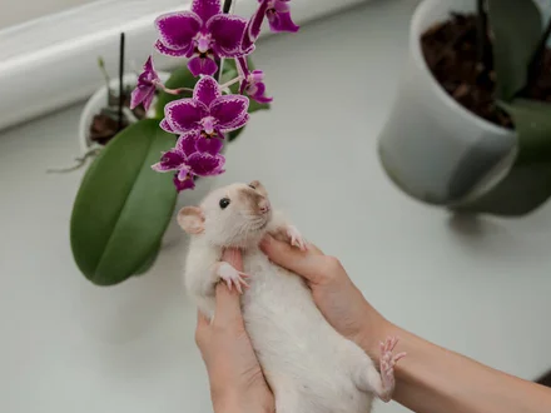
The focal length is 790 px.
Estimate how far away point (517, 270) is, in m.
0.979
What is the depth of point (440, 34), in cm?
96.1
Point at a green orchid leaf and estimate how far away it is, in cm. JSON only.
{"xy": [123, 205], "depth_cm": 74.2}
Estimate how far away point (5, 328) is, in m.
0.870
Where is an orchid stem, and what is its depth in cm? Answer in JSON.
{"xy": [120, 83], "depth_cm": 76.0}
